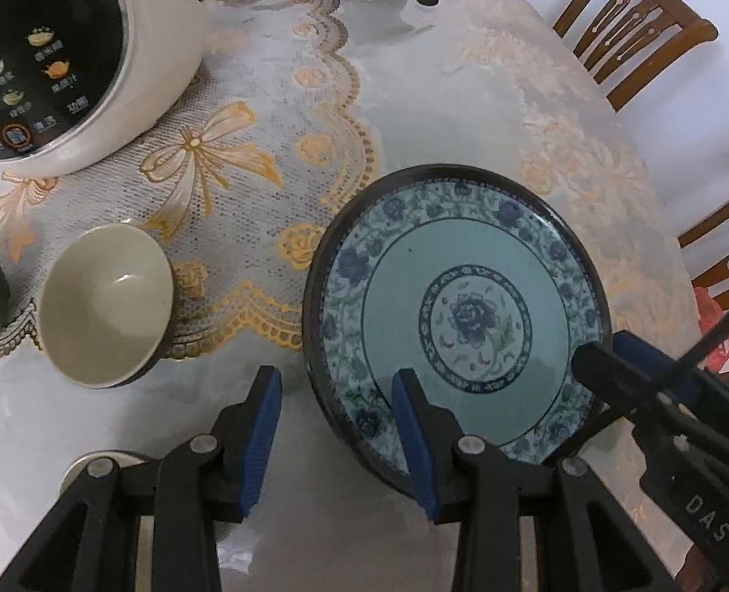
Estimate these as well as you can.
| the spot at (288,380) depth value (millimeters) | 130 |
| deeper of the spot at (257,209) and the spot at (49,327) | spot at (257,209) |
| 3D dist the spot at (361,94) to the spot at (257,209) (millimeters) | 96 |
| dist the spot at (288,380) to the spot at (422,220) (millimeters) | 89 |
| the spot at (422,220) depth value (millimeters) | 154 |
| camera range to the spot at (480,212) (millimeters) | 160 |
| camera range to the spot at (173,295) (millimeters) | 101 |
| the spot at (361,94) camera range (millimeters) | 181 |
